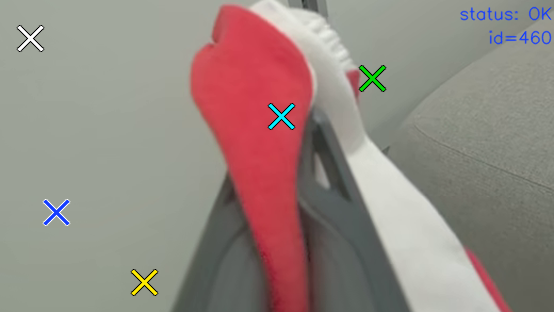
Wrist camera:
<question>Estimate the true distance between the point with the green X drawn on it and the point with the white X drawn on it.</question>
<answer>56 cm</answer>
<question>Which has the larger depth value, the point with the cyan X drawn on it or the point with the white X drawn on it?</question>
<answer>the point with the white X drawn on it</answer>
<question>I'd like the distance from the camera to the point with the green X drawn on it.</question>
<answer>90 cm</answer>
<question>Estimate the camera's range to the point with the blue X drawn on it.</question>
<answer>64 cm</answer>
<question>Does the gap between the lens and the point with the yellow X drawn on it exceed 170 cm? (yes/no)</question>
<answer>no</answer>
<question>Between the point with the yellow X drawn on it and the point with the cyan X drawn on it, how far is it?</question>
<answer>72 cm</answer>
